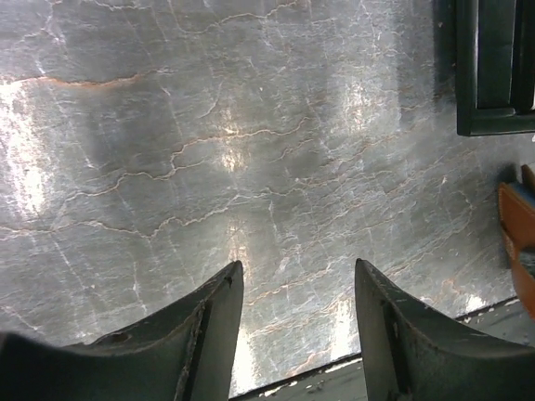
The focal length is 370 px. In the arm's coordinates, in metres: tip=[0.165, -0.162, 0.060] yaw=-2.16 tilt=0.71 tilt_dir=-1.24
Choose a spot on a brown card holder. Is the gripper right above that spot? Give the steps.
Brown card holder: at (531, 220)
Going straight down, the gripper lands at: (252, 232)
Error right in the image ~ 0.192 m
Error up in the image ~ -0.011 m, after correcting for the viewing angle (in raw pixels, the point is above the landing spot)
Image right, in the arm's axes = (cos(yaw), sin(yaw)) = (cos(-2.16), sin(-2.16)) = (-0.556, -0.831)
Image up, in the arm's axes = (-sin(yaw), cos(yaw)) = (0.831, -0.556)
Move = error right * image right + error up * image up = 0.192 * (-0.556, -0.831) + (-0.011) * (0.831, -0.556) = (-0.116, -0.153) m
Target = tip + move = (0.165, -0.162) + (-0.116, -0.153) = (0.049, -0.315) m
Distance to move = sqrt((-0.116)**2 + (-0.153)**2) = 0.192 m
Lined up (within 0.02 m)? 0.192 >= 0.02, so no
